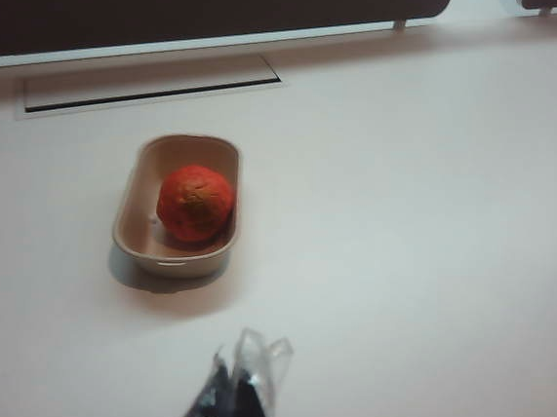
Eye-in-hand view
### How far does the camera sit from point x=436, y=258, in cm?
46.5 centimetres.

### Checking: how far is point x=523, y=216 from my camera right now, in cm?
52.4 centimetres.

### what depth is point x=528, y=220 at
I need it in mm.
519 millimetres.

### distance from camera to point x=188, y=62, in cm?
72.8 centimetres.

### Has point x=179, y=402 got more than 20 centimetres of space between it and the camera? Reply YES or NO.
YES.

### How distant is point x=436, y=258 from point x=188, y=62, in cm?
50.2 centimetres.

